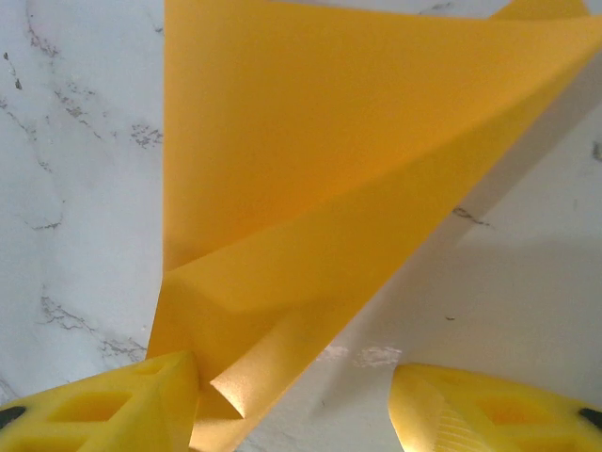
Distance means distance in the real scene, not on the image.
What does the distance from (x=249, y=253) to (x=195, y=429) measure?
5.8 cm

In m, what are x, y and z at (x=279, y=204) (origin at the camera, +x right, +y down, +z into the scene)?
(-0.005, -0.006, 0.087)

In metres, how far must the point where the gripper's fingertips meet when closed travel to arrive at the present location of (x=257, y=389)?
0.014

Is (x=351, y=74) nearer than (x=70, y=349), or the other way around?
(x=351, y=74)

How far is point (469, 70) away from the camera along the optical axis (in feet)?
0.216

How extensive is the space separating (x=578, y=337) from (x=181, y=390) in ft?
0.269

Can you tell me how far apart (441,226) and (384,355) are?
35 millimetres

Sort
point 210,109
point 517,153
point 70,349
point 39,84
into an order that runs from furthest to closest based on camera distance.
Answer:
point 70,349 → point 39,84 → point 210,109 → point 517,153

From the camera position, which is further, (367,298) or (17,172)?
(17,172)

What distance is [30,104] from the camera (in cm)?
12.5

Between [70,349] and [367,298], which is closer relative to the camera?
[367,298]

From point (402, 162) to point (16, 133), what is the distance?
13.8 cm

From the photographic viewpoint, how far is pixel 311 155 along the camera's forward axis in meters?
0.081

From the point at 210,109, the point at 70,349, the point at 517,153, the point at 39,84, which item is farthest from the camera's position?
the point at 70,349

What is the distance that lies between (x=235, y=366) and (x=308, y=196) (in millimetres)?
48

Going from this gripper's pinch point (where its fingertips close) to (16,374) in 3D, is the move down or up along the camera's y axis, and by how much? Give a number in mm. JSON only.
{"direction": "down", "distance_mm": 36}

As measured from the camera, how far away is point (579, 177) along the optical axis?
6.4 centimetres

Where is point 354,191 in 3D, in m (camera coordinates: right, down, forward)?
(0.011, -0.008, 0.078)

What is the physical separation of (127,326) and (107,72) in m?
0.084

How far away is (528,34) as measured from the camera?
6.2 cm

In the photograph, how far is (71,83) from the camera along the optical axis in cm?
11.4

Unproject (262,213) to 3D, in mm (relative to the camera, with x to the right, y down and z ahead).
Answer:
(-9, -4, 89)

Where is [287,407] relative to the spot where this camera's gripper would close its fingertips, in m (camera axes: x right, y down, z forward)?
(-0.005, 0.016, 0.015)

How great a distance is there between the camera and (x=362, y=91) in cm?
7.4

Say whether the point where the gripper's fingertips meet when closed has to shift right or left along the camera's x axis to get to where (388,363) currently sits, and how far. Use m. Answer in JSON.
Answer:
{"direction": "right", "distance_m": 0.021}

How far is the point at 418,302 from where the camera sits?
0.083m

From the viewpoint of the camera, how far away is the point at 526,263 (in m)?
0.071
